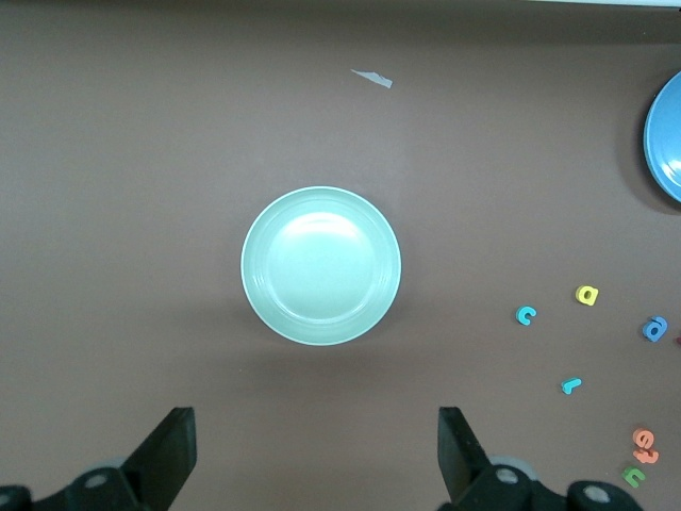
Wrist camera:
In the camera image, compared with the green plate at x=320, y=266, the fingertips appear lower.
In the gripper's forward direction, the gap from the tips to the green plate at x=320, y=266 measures 367 mm.
